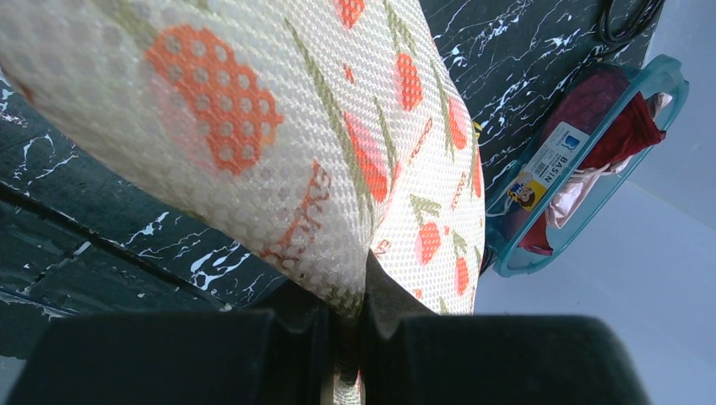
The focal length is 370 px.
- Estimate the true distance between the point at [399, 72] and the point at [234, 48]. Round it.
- 3 inches
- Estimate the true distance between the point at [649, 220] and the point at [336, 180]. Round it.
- 36 inches
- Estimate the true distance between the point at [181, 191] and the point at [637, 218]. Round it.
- 37 inches
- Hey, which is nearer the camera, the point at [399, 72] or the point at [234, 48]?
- The point at [234, 48]
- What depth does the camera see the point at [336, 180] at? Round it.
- 4 inches
